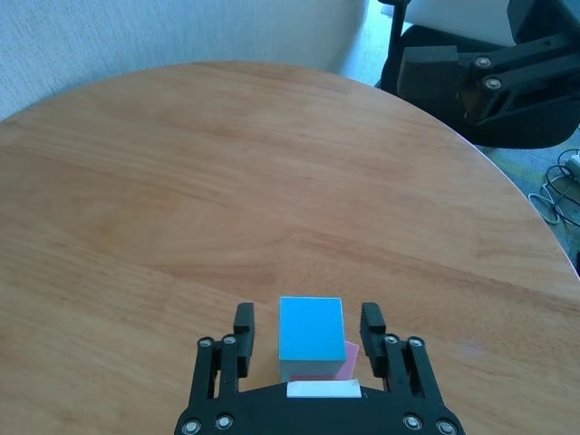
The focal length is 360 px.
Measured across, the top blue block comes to 0.027 m.
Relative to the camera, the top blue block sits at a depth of 0.156 m.
